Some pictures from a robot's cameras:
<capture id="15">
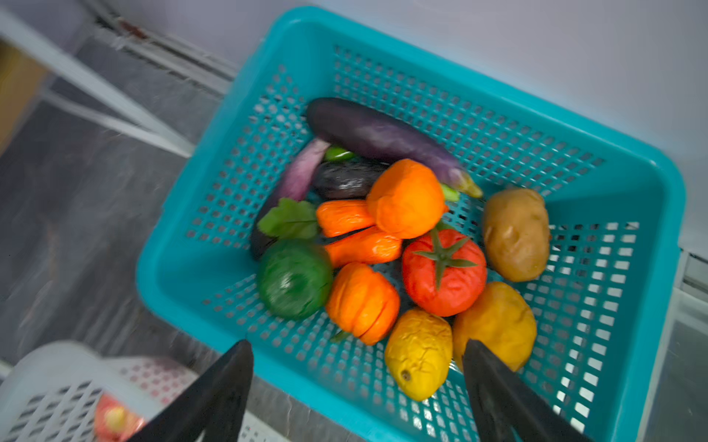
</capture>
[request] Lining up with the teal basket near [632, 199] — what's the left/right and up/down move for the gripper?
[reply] 22.6 cm right / 0.6 cm up
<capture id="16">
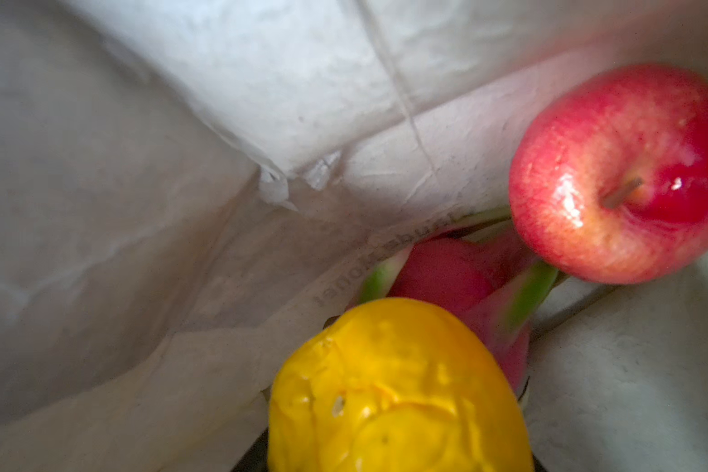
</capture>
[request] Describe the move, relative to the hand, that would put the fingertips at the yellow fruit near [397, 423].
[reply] 0.3 cm right / 3.5 cm up / 2.2 cm back
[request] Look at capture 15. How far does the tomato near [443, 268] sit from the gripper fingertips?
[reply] 14.1 cm
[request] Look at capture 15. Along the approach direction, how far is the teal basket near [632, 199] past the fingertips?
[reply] 12.1 cm
